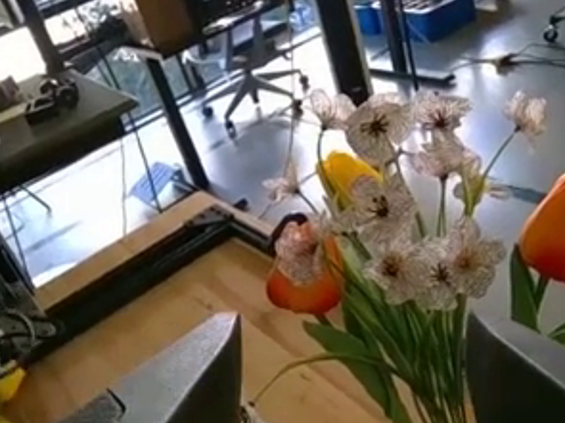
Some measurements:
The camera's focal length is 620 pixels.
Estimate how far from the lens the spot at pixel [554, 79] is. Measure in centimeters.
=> Around 296.0 centimeters
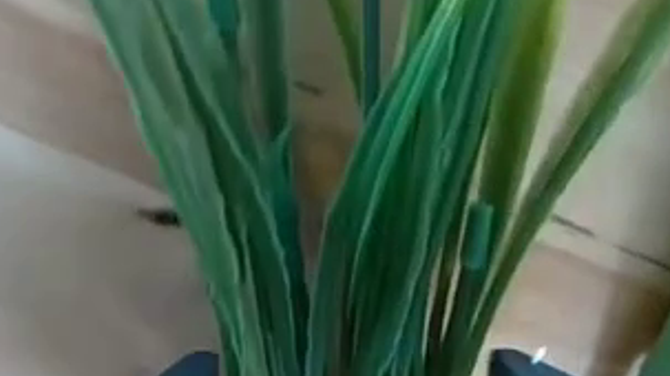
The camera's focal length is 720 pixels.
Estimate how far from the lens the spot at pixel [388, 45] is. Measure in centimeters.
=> Around 9.9 centimeters
